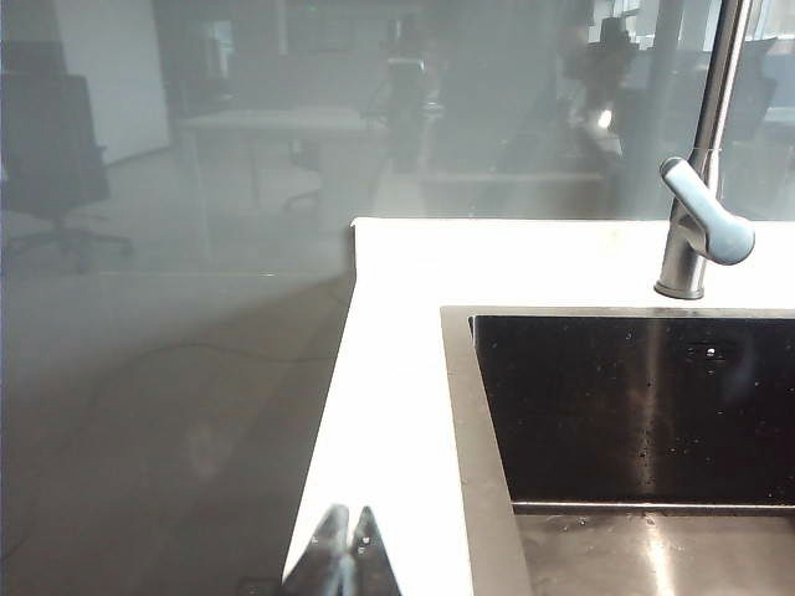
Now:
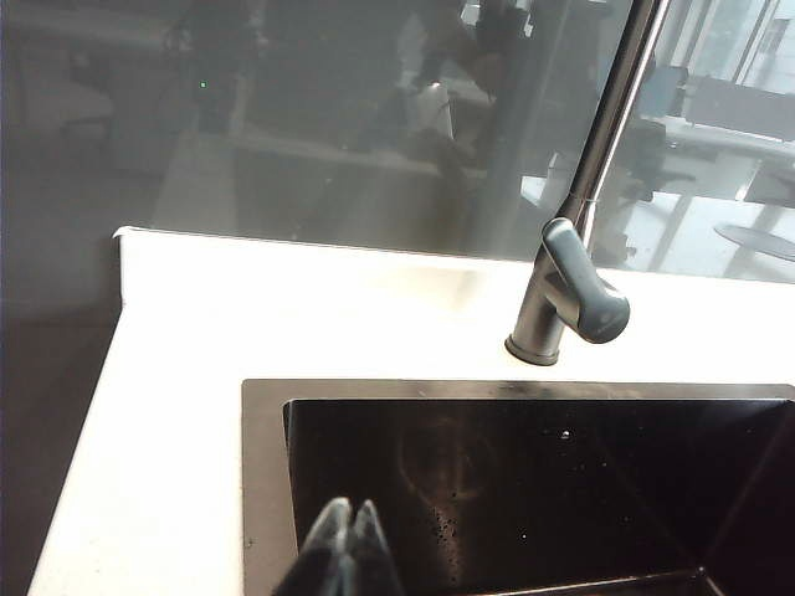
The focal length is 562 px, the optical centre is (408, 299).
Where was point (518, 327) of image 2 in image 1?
[664, 271]
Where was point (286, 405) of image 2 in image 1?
[470, 319]
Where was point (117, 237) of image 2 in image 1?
[352, 227]
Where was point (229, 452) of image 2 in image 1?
[434, 339]
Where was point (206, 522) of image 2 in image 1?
[424, 367]
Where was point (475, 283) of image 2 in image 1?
[621, 239]
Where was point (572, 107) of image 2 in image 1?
[699, 82]
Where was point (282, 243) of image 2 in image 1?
[463, 223]
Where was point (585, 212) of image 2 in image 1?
[709, 161]
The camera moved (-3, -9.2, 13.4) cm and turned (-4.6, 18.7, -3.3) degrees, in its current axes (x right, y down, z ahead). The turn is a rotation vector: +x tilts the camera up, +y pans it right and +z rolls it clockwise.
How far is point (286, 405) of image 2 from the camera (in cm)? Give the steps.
Same point in image 1: (470, 319)
Lens distortion: small
Without the rotation = (470, 319) rotated by (4.6, -18.7, 3.3) degrees = (284, 272)
Shift in y = 272 - 405 = -133 px
Pixels from centre = 272 - 299 = -27 px
Depth = (focal length * move down - pixels from centre * move ahead) / shift = (562 * (-9.2) - (-27) * 13.4) / (-133) = (-5170.4 - (-361.8)) / (-133) = -4808.6 / (-133) = 36.2 cm
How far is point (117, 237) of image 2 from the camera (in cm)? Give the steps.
Same point in image 1: (352, 227)
Lens distortion: small
Without the rotation = (352, 227) rotated by (4.6, -18.7, 3.3) degrees = (157, 162)
Shift in y = 162 - 237 = -75 px
Pixels from centre = 162 - 299 = -137 px
Depth = (focal length * move down - pixels from centre * move ahead) / shift = (562 * (-9.2) - (-137) * 13.4) / (-75) = (-5170.4 - (-1835.8)) / (-75) = -3334.6 / (-75) = 44.5 cm
